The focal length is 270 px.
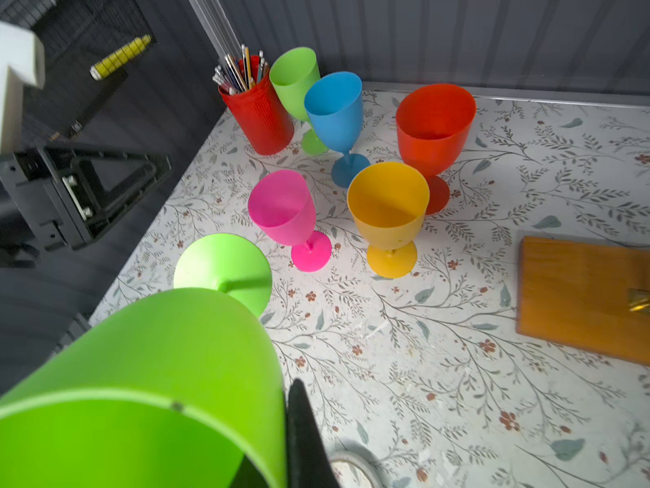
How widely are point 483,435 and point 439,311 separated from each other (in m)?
0.135

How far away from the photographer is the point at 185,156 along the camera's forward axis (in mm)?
697

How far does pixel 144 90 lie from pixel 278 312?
551mm

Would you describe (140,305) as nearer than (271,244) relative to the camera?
Yes

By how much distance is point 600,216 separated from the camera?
41.5 centimetres

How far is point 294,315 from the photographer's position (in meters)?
0.454

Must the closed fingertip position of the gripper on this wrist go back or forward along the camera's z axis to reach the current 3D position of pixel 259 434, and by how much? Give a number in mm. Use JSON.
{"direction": "back", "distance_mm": 39}

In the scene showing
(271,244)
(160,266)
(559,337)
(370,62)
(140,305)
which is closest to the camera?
(140,305)

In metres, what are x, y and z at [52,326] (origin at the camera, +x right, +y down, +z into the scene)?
(-0.602, 0.172, 0.526)

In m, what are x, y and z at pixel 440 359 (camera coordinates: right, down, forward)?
(0.148, 0.142, 0.388)

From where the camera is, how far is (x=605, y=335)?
35.0 centimetres

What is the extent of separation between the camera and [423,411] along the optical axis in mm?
370

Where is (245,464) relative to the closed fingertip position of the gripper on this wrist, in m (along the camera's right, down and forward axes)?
(-0.003, -0.003, -0.035)

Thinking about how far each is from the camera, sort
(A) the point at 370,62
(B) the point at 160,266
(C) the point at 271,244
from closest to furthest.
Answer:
(C) the point at 271,244, (B) the point at 160,266, (A) the point at 370,62

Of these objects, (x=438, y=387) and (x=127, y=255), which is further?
(x=127, y=255)

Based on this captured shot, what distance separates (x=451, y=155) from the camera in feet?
1.163

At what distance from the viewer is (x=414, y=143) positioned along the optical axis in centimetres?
33.4

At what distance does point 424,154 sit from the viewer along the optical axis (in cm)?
34.5

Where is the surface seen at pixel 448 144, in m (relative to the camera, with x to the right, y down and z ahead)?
(0.136, -0.105, 0.330)

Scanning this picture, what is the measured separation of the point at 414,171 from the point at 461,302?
0.651ft

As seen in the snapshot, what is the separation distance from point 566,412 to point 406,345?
16.7 centimetres

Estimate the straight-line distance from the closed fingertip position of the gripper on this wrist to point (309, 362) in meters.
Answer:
0.348

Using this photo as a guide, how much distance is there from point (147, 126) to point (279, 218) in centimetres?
44.7

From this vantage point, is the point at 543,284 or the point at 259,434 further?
the point at 543,284

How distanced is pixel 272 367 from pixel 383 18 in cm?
62.7

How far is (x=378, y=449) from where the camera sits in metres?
0.363

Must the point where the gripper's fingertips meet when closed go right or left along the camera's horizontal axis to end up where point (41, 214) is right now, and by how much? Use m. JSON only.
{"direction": "left", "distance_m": 0.174}
